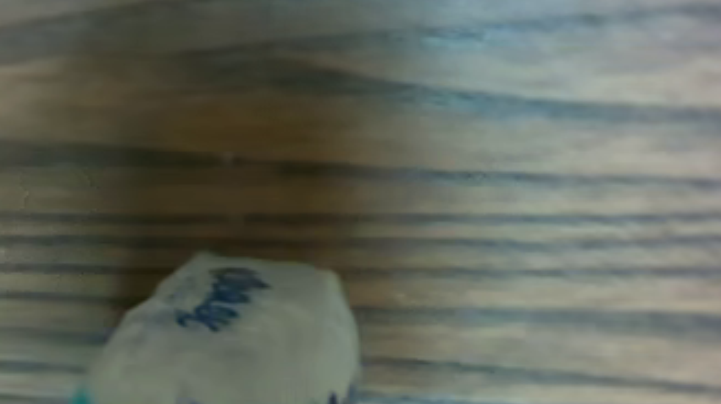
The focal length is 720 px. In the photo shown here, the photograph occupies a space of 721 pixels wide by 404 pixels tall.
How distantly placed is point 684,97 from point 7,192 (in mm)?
99

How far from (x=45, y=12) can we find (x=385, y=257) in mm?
62

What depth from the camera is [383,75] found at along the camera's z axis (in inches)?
4.14

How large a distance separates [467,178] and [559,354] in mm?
31

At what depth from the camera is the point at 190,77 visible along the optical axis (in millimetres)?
103

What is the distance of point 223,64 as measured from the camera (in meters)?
0.103

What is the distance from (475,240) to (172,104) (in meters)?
0.049

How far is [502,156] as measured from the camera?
109 mm

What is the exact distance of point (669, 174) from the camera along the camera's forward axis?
11.1cm

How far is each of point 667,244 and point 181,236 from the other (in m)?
0.072

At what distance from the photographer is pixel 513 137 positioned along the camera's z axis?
108mm

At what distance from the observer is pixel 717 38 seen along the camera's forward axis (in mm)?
108

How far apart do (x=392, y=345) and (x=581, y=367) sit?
2.9cm

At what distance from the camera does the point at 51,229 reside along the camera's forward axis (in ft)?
0.342

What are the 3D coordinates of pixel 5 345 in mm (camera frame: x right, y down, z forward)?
(-57, 23, 107)

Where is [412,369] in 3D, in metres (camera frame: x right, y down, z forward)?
(0.008, 0.026, 0.113)

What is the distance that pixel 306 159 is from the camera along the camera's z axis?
0.106 meters

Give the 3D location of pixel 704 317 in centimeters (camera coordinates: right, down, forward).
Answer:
(5.1, 1.8, 11.5)
